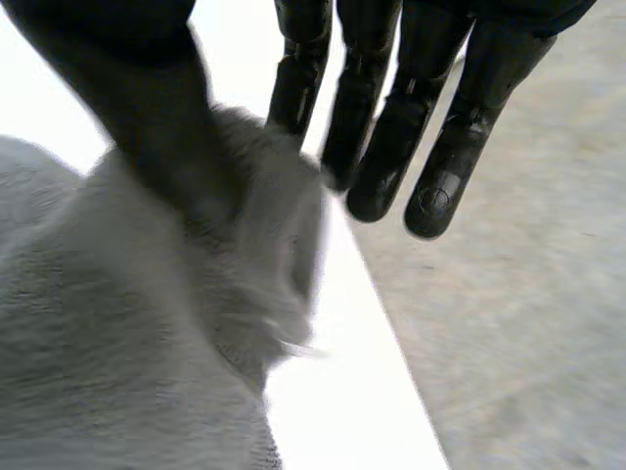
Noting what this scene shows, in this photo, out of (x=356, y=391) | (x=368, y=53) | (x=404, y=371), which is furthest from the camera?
(x=404, y=371)

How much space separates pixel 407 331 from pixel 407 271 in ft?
0.33

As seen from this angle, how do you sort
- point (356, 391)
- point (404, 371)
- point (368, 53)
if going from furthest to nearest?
1. point (404, 371)
2. point (356, 391)
3. point (368, 53)

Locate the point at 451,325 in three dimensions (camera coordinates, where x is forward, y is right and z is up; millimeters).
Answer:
(591, 218, -144)

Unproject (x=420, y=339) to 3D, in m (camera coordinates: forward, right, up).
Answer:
(0.609, 0.175, -0.170)

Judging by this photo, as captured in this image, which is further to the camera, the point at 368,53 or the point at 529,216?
the point at 529,216

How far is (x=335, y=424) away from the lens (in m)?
0.36

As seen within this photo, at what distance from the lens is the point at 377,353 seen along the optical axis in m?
0.53

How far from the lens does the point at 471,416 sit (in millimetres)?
528

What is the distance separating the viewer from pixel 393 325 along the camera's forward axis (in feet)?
2.10

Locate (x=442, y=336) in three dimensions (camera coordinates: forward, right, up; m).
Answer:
(0.592, 0.205, -0.161)

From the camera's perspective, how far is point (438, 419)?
54.9 cm

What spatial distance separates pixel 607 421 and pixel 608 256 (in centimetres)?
20.7

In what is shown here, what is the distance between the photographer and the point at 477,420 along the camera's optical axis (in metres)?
0.52

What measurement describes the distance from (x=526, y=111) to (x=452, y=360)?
440 mm

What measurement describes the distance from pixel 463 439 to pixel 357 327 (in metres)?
0.21

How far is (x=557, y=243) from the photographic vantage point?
0.55 m

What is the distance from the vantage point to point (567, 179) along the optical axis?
57.9 cm

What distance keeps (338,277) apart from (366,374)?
0.15m

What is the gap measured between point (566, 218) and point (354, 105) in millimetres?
553

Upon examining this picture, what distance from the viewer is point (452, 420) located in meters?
0.54
